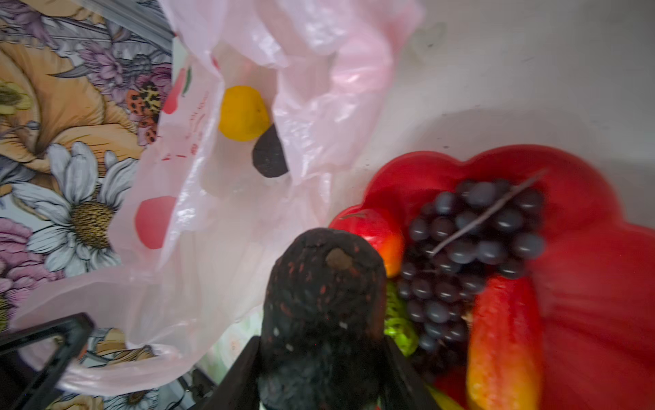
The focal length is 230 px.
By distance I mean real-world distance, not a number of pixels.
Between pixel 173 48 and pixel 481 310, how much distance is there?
75.0 cm

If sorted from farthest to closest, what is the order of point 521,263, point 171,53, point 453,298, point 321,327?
point 171,53, point 453,298, point 521,263, point 321,327

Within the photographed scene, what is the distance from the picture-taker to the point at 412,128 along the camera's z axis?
238 mm

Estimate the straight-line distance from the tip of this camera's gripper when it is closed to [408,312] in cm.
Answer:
13.5

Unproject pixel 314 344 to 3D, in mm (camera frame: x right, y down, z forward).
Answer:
(-2, 35, 68)

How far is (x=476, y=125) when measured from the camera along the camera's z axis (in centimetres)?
20.6

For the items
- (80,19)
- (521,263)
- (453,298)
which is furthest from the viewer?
(80,19)

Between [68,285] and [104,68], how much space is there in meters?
0.562

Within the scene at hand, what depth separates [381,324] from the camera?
79 millimetres

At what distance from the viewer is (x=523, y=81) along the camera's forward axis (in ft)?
0.613

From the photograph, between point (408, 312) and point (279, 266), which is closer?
point (279, 266)

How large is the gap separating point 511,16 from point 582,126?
0.101 meters

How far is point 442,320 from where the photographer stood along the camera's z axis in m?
0.180

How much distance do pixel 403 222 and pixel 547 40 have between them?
0.170 m

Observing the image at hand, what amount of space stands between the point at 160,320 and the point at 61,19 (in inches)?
24.26

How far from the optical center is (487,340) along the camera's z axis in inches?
6.67

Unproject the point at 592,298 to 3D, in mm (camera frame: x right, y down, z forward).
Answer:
(188, 52, 159)

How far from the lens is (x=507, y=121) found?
193 millimetres

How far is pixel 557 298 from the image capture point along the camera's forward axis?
175 mm

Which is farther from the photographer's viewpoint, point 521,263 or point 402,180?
point 402,180

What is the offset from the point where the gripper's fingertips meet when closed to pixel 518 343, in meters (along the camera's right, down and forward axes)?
(0.138, 0.031, 0.063)

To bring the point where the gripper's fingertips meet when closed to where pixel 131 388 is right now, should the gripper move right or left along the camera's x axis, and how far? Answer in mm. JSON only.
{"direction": "left", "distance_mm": 160}

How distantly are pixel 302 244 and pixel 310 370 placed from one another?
35 mm

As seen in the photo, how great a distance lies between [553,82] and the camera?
0.581 ft

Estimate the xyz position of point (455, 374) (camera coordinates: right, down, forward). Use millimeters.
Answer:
(119, 129, 201)

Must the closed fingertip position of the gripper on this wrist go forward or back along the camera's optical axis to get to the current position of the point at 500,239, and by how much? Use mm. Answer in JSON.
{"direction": "forward", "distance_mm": 59}
